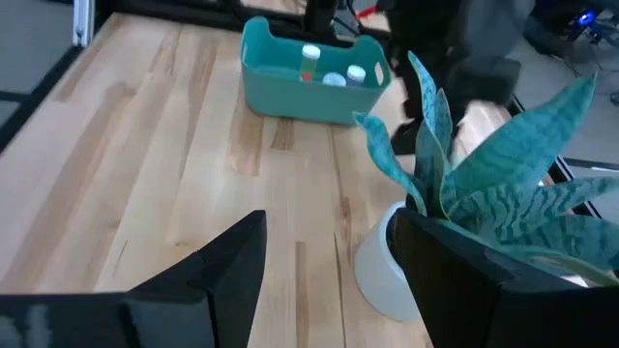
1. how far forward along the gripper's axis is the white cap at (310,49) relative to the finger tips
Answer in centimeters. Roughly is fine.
roughly 40 centimeters
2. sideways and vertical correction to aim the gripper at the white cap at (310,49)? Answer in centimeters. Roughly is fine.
left: 1 centimeter; up: 6 centimeters
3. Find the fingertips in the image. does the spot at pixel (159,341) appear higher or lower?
lower
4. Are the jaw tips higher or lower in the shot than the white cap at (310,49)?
lower
